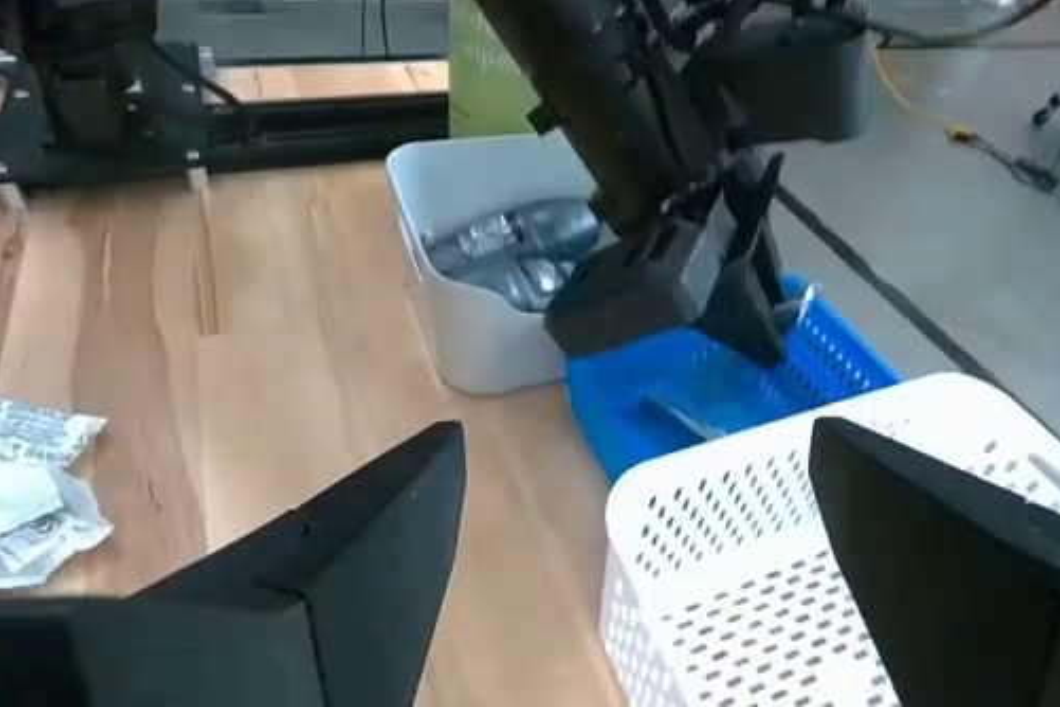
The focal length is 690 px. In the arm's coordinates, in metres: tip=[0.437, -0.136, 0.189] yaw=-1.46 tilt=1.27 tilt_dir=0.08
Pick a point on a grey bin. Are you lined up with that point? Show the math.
Grey bin: pixel (508, 263)
Where the gripper would land if lowered vertically: below the image
Offset right in the image ~ -0.041 m
Offset up in the image ~ 0.261 m
Image right, in the arm's axes = (cos(yaw), sin(yaw)) = (cos(-1.46), sin(-1.46)) = (0.111, -0.994)
Image up, in the arm's axes = (-sin(yaw), cos(yaw)) = (0.994, 0.111)
Move = offset right * image right + offset up * image up = -0.041 * (0.111, -0.994) + 0.261 * (0.994, 0.111) = (0.255, 0.070) m
Target = tip + move = (0.437, -0.136) + (0.255, 0.070) = (0.692, -0.066) m
Length of the move = sqrt(0.255**2 + 0.070**2) = 0.264 m
Lined up (within 0.02 m)? 0.264 >= 0.02, so no
